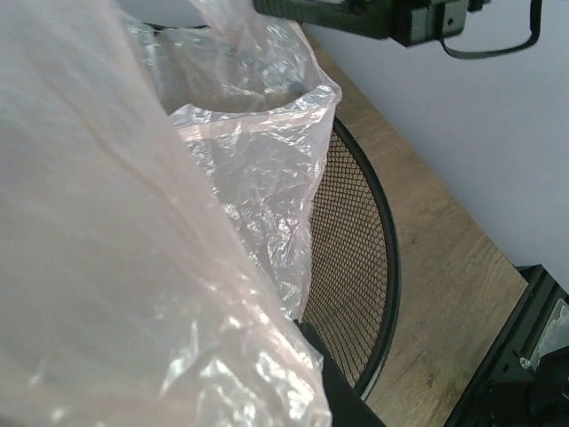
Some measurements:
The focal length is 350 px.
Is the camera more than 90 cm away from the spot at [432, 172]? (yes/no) no
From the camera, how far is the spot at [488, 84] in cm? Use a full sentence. The spot at [488, 84] appears at a camera distance of 59.1 cm.
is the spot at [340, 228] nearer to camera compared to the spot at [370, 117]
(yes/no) yes
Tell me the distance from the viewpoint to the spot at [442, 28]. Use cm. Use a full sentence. From the viewpoint of this photo, the spot at [442, 28] is 17.8 cm away.
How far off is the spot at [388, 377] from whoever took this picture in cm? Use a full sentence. From the lens, the spot at [388, 377] is about 44.6 cm away.
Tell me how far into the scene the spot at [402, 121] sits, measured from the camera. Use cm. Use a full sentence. The z-distance from the camera to the spot at [402, 121] is 72.9 cm.
